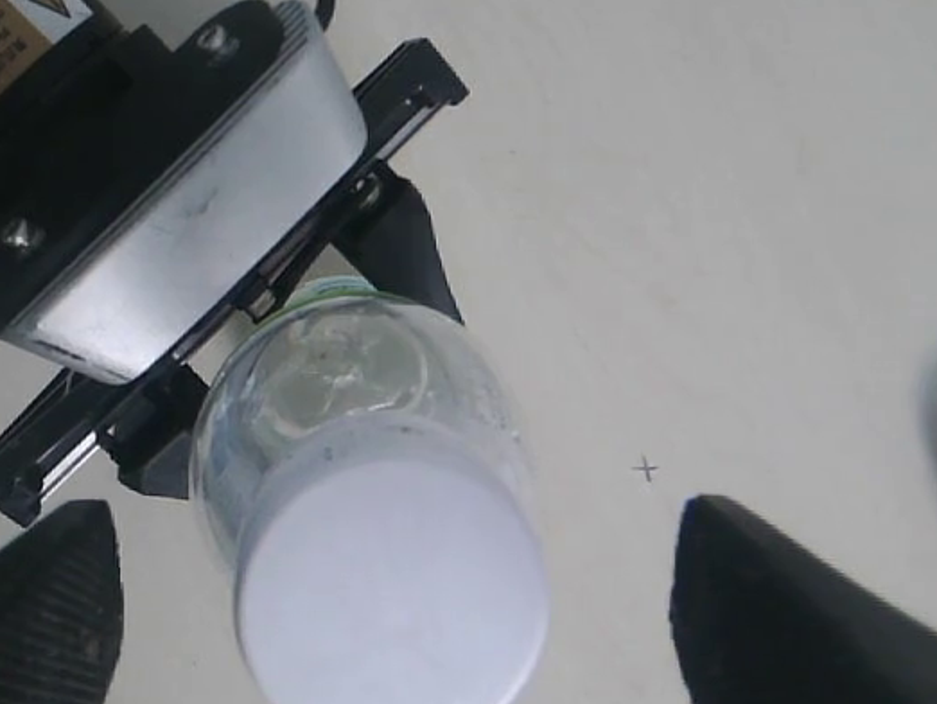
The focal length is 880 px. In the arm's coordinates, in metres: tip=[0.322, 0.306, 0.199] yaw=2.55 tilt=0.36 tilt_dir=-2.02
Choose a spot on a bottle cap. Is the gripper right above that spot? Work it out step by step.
Bottle cap: at (390, 611)
Spot straight below the gripper: (402, 568)
Error right in the picture ≈ -0.001 m
Error up in the picture ≈ -0.003 m
Picture right, in the arm's axes = (cos(yaw), sin(yaw)) = (cos(2.55), sin(2.55)) = (-0.830, 0.558)
Picture up, in the arm's axes = (-sin(yaw), cos(yaw)) = (-0.558, -0.830)
Move = error right × picture right + error up × picture up = -0.001 × (-0.830, 0.558) + (-0.003) × (-0.558, -0.830) = (0.003, 0.002) m
Target = tip + move = (0.322, 0.306) + (0.003, 0.002) = (0.325, 0.308) m
Distance to move = √(0.003² + 0.002²) = 0.004 m
Lined up (within 0.02 m)? 0.004 < 0.02, so yes
